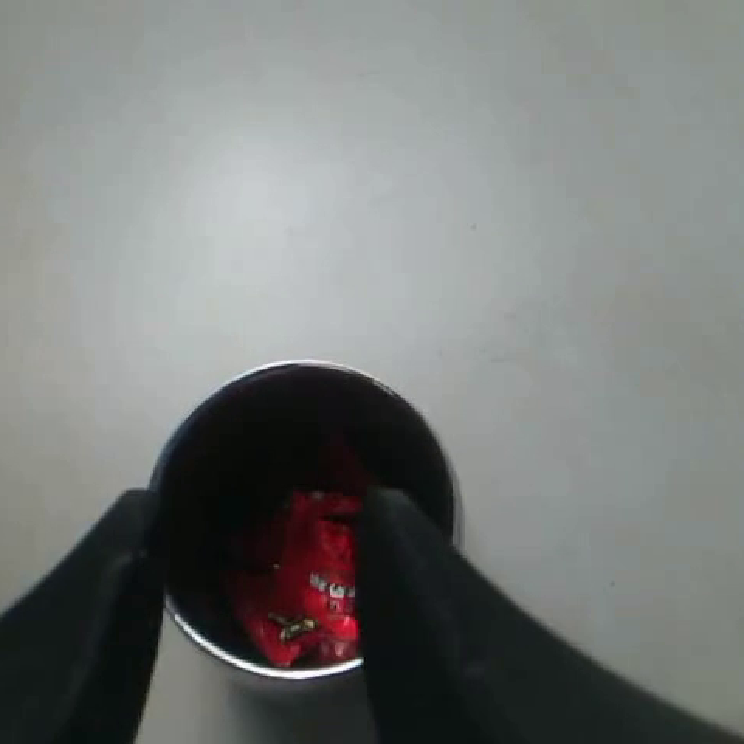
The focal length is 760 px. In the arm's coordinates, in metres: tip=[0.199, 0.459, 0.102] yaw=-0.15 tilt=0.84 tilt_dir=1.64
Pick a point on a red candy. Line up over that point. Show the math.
Red candy: pixel (307, 597)
Spot straight below the gripper: (324, 600)
Error right in the picture: about -0.004 m
Error up in the picture: about 0.000 m
Picture right, in the arm's axes = (cos(yaw), sin(yaw)) = (cos(-0.15), sin(-0.15)) = (0.989, -0.149)
Picture up, in the arm's axes = (-sin(yaw), cos(yaw)) = (0.149, 0.989)
Move = error right * picture right + error up * picture up = -0.004 * (0.989, -0.149) + 0.000 * (0.149, 0.989) = (-0.004, 0.001) m
Goal = tip + move = (0.199, 0.459) + (-0.004, 0.001) = (0.195, 0.460) m
Length of the move = sqrt((-0.004)^2 + 0.001^2) = 0.004 m
Lined up before the move (within 0.02 m)? 0.004 < 0.02, so yes
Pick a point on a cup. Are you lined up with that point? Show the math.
Cup: pixel (299, 372)
Spot straight below the gripper: (324, 600)
Error right in the picture: about -0.001 m
Error up in the picture: about 0.046 m
Picture right, in the arm's axes = (cos(yaw), sin(yaw)) = (cos(-0.15), sin(-0.15)) = (0.989, -0.149)
Picture up, in the arm's axes = (-sin(yaw), cos(yaw)) = (0.149, 0.989)
Move = error right * picture right + error up * picture up = -0.001 * (0.989, -0.149) + 0.046 * (0.149, 0.989) = (0.006, 0.046) m
Goal = tip + move = (0.199, 0.459) + (0.006, 0.046) = (0.205, 0.505) m
Length of the move = sqrt(0.006^2 + 0.046^2) = 0.046 m
Lined up (within 0.02 m)? 0.046 >= 0.02, so no
